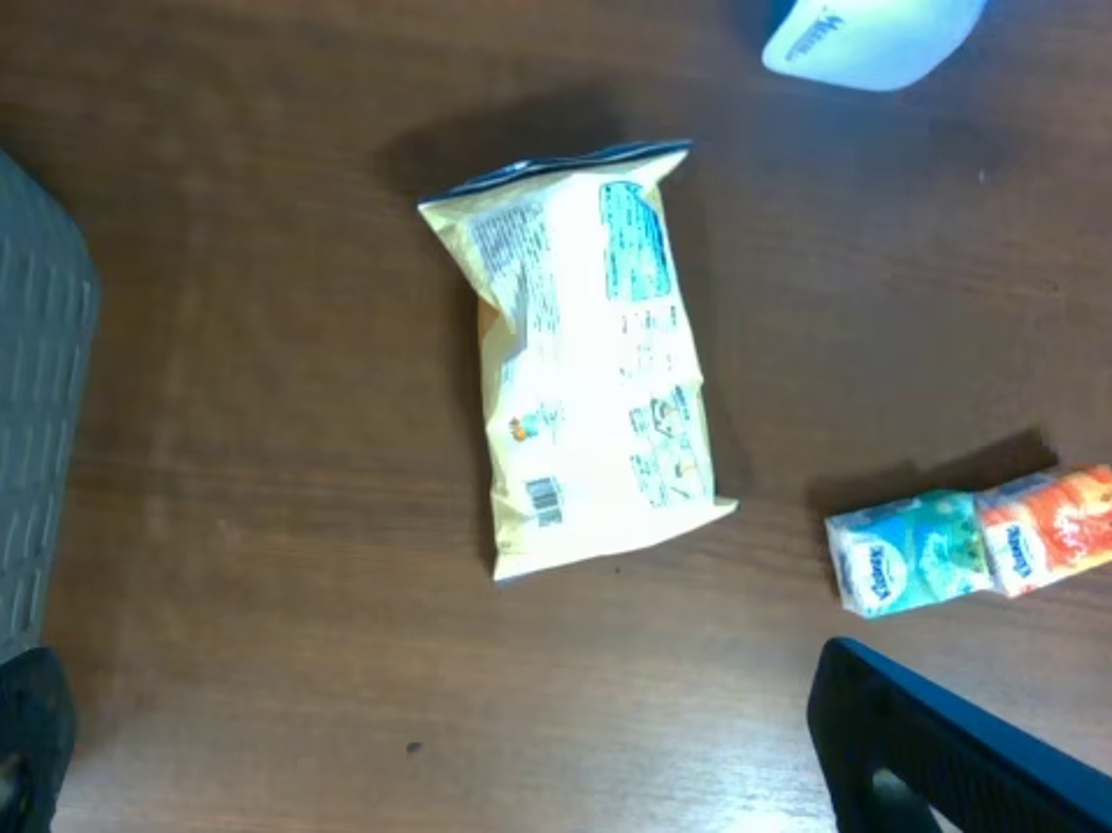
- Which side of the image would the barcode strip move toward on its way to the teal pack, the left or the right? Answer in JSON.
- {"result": "right"}
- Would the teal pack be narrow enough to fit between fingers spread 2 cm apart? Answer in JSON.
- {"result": false}
